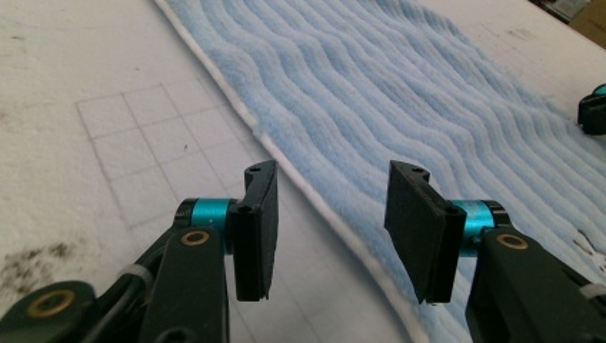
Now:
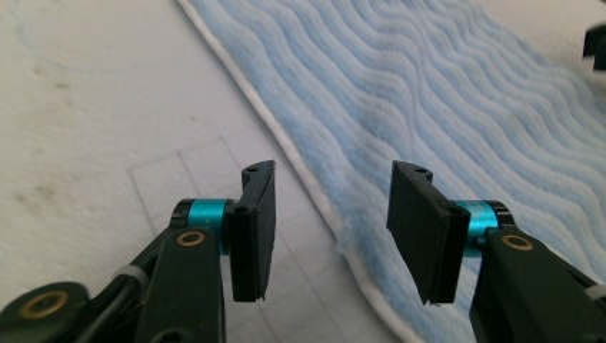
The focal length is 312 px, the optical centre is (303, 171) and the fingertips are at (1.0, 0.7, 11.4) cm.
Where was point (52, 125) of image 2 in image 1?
[6, 66]
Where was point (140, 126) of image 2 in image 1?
[88, 72]
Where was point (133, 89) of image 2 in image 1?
[85, 44]
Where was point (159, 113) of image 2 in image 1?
[106, 64]
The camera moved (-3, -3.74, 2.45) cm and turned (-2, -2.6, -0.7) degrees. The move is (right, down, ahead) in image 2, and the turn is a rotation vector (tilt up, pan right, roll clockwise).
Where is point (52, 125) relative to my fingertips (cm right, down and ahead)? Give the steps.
Match in image 1: (6, 66)
Lens distortion: small
Corrected for the turn = (6, 66) rotated by (2, 2.6, 0.7) degrees = (30, 55)
Parallax in y = 55 − 125 = -70 px
Pixels from centre = 55 − 171 = -116 px
Depth = (focal length × move down − pixels from centre × move ahead) ÷ parallax = (312 × (-3.74) − (-116) × 2.45) ÷ (-70) = (-1166.88 − (-284.2)) ÷ (-70) = -882.68 ÷ (-70) = 12.6 cm
Right of the camera ≈ -10.3 cm
Down from the camera ≈ -1.9 cm
Offset = (right, down, depth) − fingertips = (-10.3, -1.9, 12.6) − (1.0, 0.7, 11.4) = (-11.3, -2.6, 1.2) cm
Between the fingers? no
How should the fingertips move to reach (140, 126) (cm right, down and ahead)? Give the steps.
Match in image 1: (88, 72)
Lens distortion: small
Corrected for the turn = (88, 72) rotated by (2, 2.6, 0.7) degrees = (107, 60)
Parallax in y = 60 − 126 = -66 px
Pixels from centre = 60 − 171 = -111 px
Depth = (focal length × move down − pixels from centre × move ahead) ÷ parallax = (312 × (-3.74) − (-111) × 2.45) ÷ (-66) = (-1166.88 − (-271.95)) ÷ (-66) = -894.93 ÷ (-66) = 13.6 cm
Right of the camera = (x − centre x) × depth ÷ focal length = (140 − 303) × 13.6 ÷ 312 = -7.1 cm
Down from the camera = (y − centre y) × depth ÷ focal length = (126 − 171) × 13.6 ÷ 312 = -2.0 cm
Offset = (right, down, depth) − fingertips = (-7.1, -2.0, 13.6) − (1.0, 0.7, 11.4) = (-8.1, -2.7, 2.2) cm
Between the fingers? no
